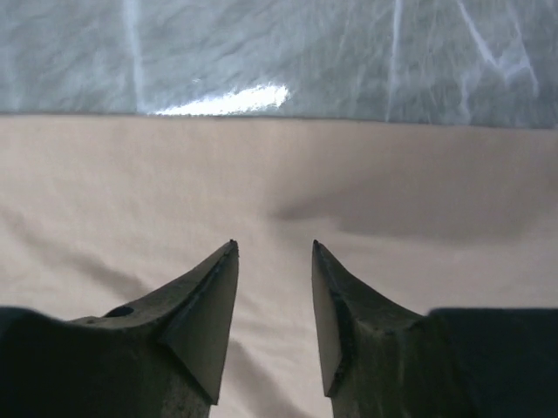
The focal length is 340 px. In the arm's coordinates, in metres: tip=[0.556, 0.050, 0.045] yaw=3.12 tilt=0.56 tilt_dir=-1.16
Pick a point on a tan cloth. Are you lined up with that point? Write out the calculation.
Tan cloth: at (440, 215)
Where the gripper would land: (285, 231)
Offset right in the image ≈ 0.069 m
Offset up in the image ≈ 0.015 m
Image right, in the arm's axes = (cos(yaw), sin(yaw)) = (cos(3.12), sin(3.12)) = (-1.000, 0.022)
Image up, in the arm's axes = (-sin(yaw), cos(yaw)) = (-0.022, -1.000)
Move = offset right * image right + offset up * image up = 0.069 * (-1.000, 0.022) + 0.015 * (-0.022, -1.000) = (-0.069, -0.013) m
Target = tip + move = (0.556, 0.050) + (-0.069, -0.013) = (0.487, 0.037) m
Distance to move = sqrt((-0.069)^2 + (-0.013)^2) = 0.070 m
Lined up (within 0.02 m)? 0.070 >= 0.02, so no
